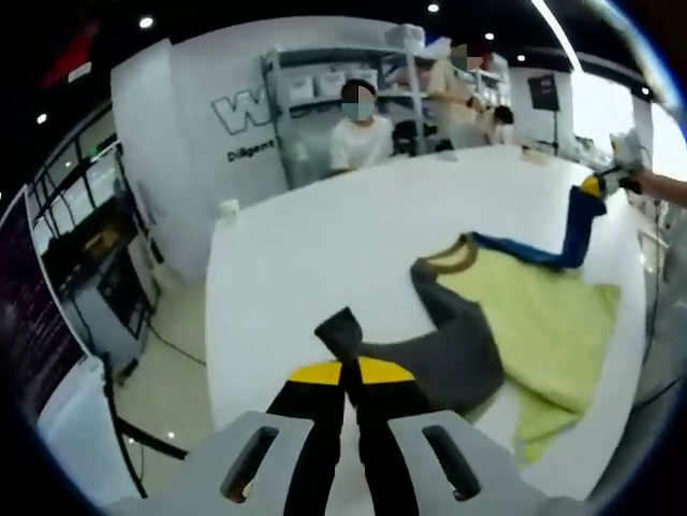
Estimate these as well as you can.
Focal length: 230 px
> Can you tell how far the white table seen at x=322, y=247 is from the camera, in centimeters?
50.5 cm
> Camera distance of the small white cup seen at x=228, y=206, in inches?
27.6 in
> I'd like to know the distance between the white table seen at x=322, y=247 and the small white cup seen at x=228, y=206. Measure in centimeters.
43.7 cm
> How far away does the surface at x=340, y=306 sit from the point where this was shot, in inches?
13.9 in
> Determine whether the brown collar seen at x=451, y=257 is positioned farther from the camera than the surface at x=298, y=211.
no
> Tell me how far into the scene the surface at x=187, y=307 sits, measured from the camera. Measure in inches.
63.1 in
